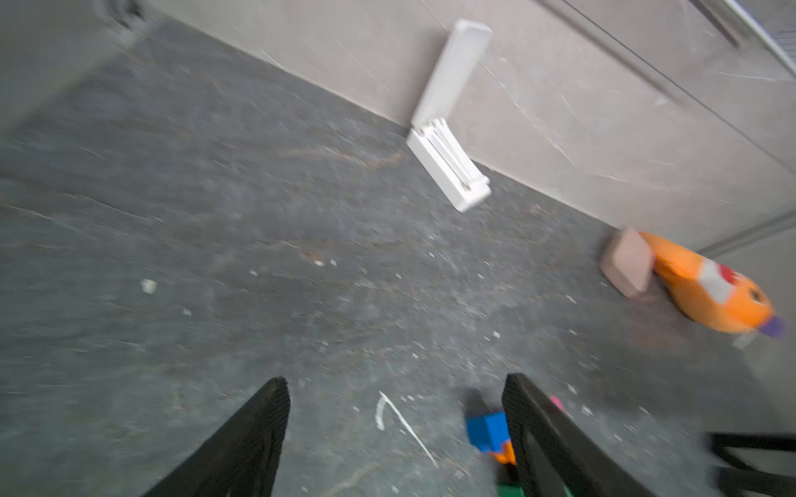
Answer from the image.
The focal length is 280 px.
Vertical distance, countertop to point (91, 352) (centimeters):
0.0
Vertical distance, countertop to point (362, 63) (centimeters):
4.6
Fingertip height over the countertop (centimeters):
15.5
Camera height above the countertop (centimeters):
25.3
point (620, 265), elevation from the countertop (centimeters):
2.7
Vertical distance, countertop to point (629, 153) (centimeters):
11.8
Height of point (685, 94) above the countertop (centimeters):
21.8
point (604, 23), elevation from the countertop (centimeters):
22.6
